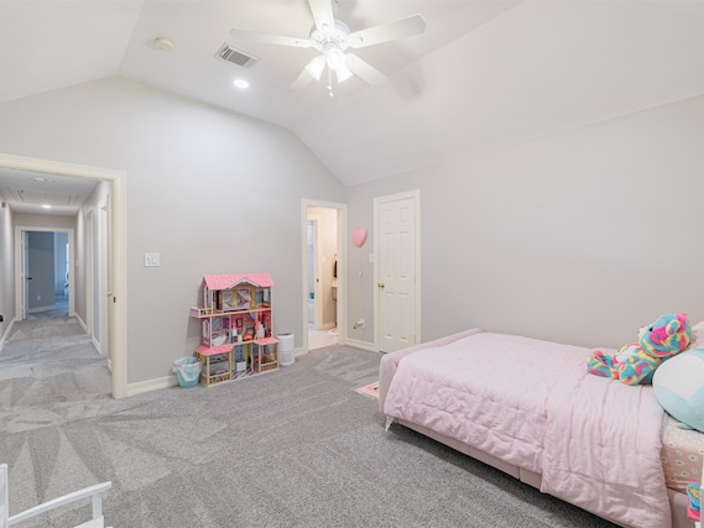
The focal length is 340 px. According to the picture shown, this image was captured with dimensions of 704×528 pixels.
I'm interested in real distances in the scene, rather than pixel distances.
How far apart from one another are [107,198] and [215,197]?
128 centimetres

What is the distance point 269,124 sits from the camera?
4313 millimetres

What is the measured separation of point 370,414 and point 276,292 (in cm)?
213

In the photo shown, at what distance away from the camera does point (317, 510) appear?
1.77 meters

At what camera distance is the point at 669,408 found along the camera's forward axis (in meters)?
1.54

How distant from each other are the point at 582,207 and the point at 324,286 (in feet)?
14.4

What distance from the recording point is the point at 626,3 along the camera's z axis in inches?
81.5

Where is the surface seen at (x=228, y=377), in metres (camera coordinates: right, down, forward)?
(-1.33, 1.23, 3.67)

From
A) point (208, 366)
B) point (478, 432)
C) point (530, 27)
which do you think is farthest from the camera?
point (208, 366)

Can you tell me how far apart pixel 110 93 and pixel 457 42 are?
10.3 ft

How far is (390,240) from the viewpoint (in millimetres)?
4557

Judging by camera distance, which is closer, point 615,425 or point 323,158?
point 615,425

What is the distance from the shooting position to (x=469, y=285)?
376 cm

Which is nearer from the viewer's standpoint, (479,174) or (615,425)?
(615,425)

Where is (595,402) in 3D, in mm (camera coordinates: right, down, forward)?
(1248, 709, 1703)

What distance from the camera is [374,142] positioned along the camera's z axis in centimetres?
414

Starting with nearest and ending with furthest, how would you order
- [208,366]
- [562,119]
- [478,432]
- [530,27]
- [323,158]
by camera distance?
[478,432] → [530,27] → [562,119] → [208,366] → [323,158]

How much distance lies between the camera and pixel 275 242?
438 centimetres

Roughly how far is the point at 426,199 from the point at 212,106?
8.79ft

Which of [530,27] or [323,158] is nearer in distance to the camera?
[530,27]

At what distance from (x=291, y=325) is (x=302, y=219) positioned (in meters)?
1.44

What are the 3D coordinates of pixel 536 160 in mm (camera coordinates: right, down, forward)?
(1769, -995, 3204)

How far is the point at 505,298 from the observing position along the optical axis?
11.3ft
